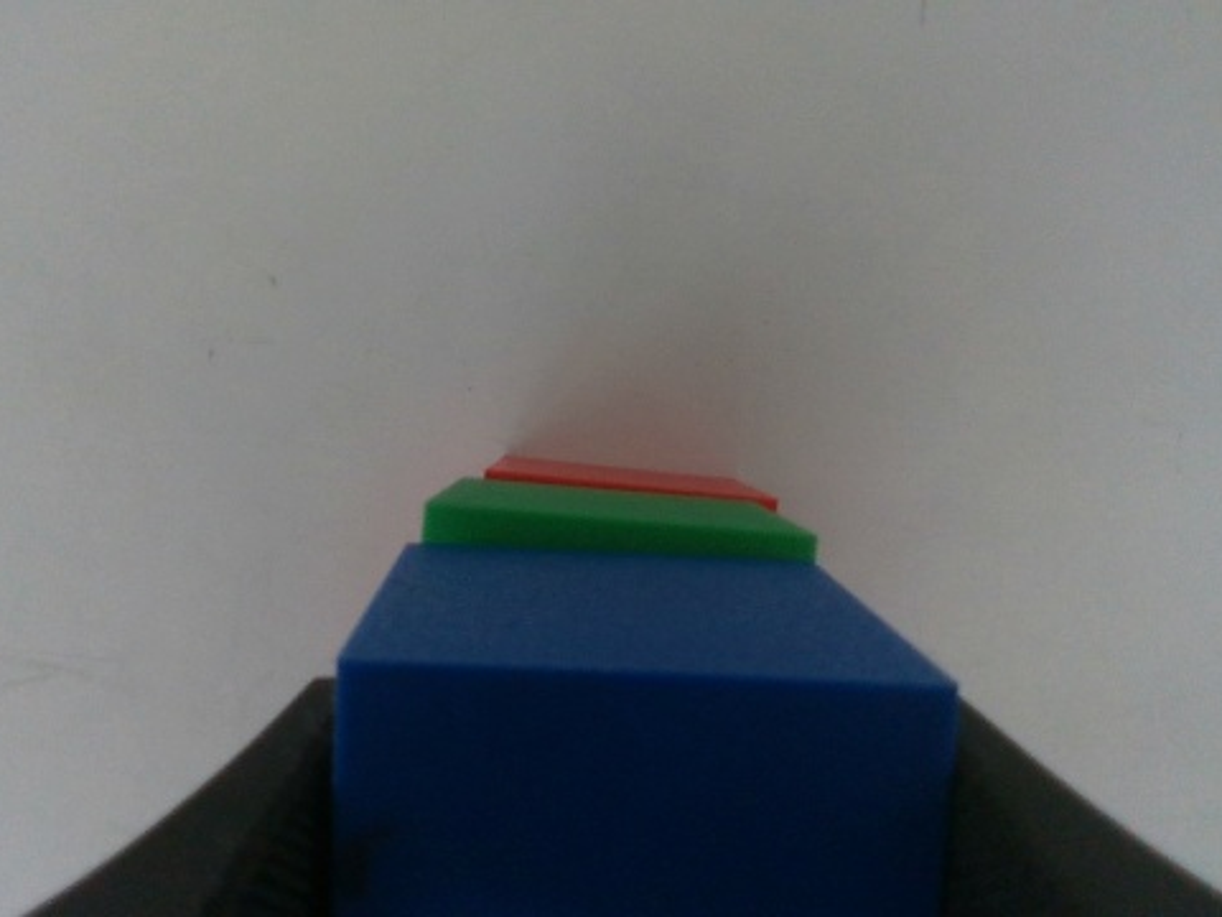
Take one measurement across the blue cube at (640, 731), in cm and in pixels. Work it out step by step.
Physical span ≈ 5.4 cm
Edge pixels: (337, 731), (955, 731)
Span in the image = 955 - 337 = 618 px
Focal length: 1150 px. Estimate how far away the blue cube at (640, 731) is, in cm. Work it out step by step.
Depth = focal length × physical span / span in the image = 1150 × 5.4 / 618 = 10.0 cm
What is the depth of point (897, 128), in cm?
24.0
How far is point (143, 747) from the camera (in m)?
0.241
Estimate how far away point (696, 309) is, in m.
0.240
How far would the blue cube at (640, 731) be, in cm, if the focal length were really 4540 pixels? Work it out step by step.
Depth = focal length × physical span / span in the image = 4540 × 5.4 / 618 = 39.7 cm
